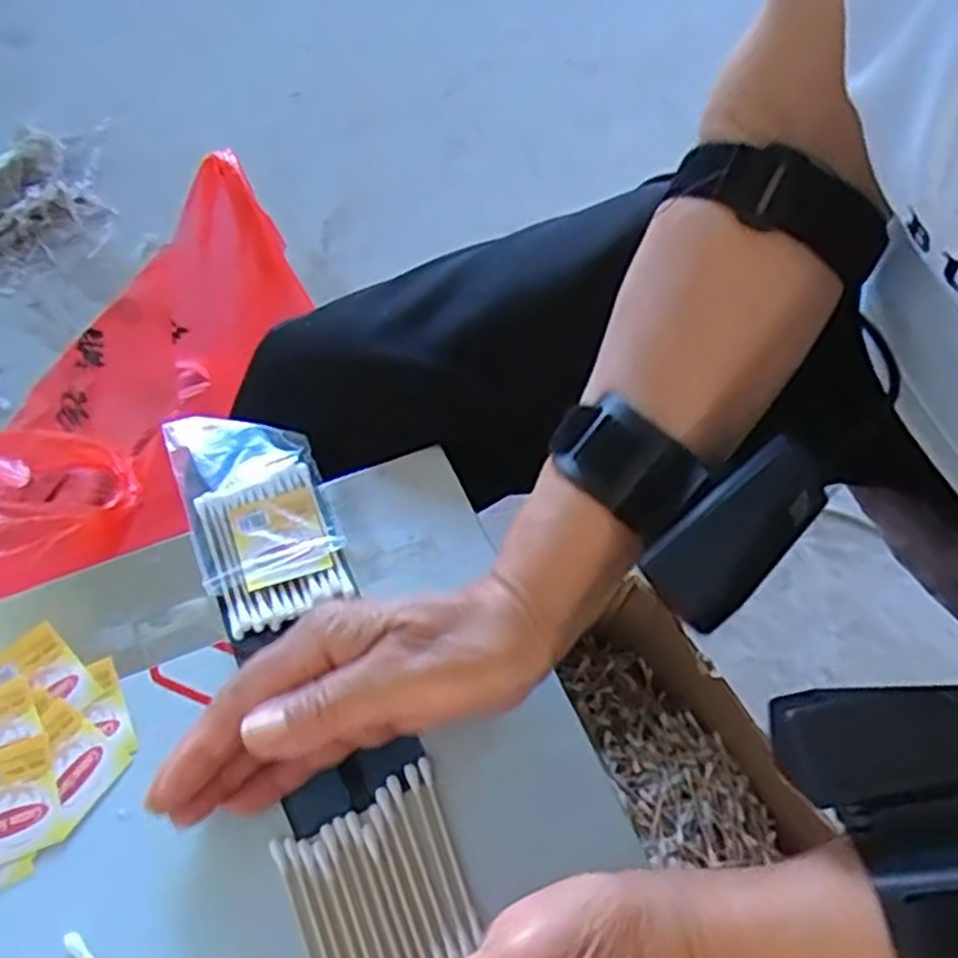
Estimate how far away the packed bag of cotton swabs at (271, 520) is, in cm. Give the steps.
Edges: (187, 417), (271, 641)
Real size ~ 11.4 cm
Size in pixels = sqrt((271 - 187)**2 + (641 - 417)**2) = 239 px
Focal length ~ 800 px
Depth = focal length * real size / size in pixels = 800 * 11.4 / 239 = 38.2 cm
